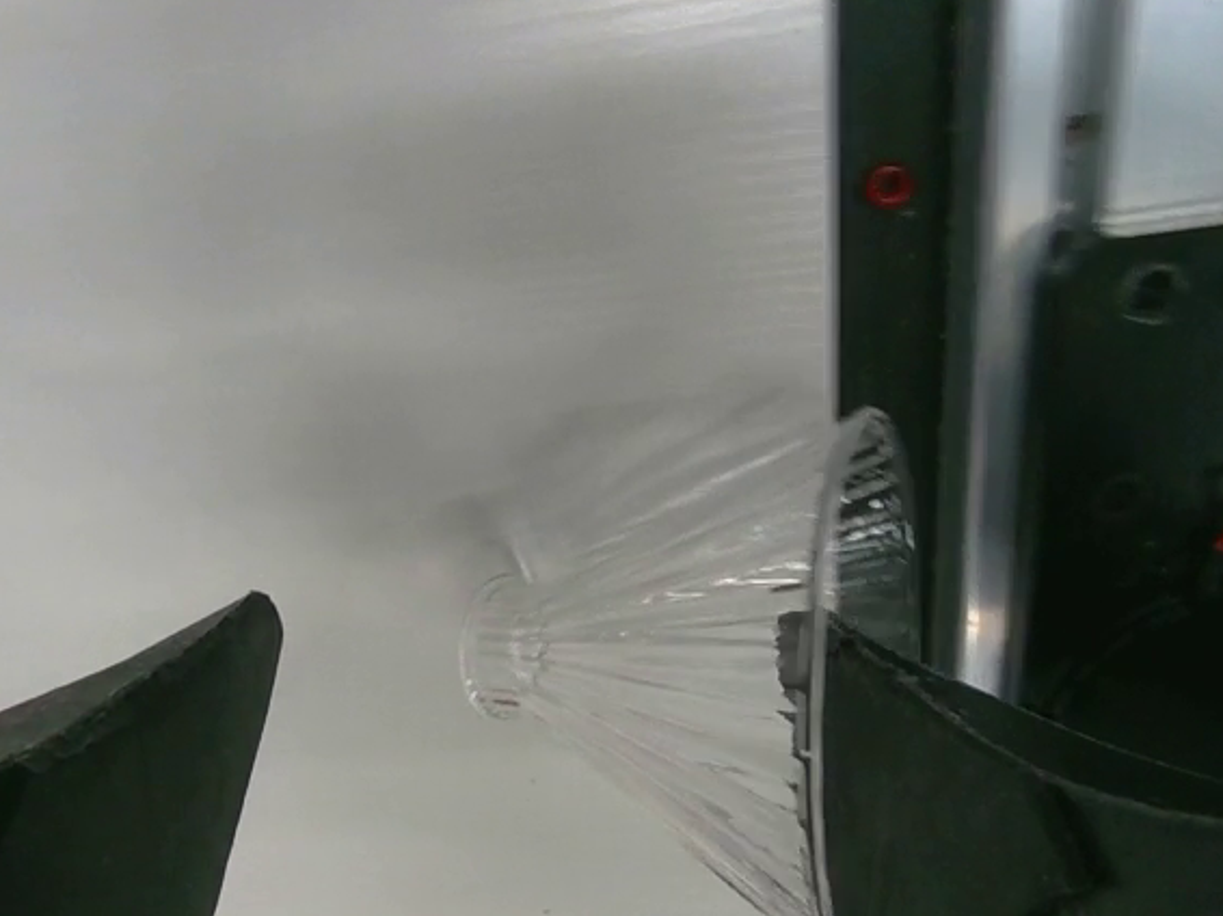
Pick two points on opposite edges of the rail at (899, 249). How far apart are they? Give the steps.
Real size ~ 2.0 cm
Opposite edges: (837, 249), (947, 249)
Apparent size = 947 - 837 = 110 px
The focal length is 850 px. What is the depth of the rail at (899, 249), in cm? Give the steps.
Distance = focal length * real size / apparent size = 850 * 2.0 / 110 = 15.5 cm
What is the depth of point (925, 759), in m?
0.090
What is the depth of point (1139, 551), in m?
0.168
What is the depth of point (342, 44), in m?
0.150
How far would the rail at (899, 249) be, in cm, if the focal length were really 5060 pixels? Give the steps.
Distance = focal length * real size / apparent size = 5060 * 2.0 / 110 = 92.0 cm
